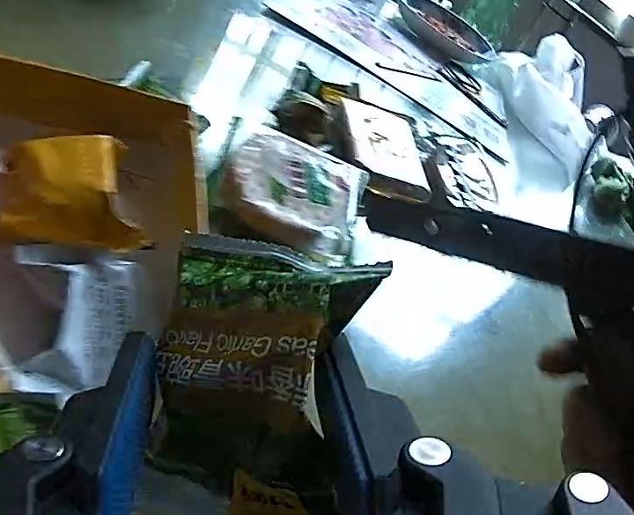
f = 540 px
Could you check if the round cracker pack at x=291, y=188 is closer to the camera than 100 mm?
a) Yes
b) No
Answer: b)
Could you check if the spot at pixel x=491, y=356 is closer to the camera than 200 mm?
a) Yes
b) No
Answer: b)
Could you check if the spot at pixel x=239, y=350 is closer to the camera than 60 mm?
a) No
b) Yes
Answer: a)
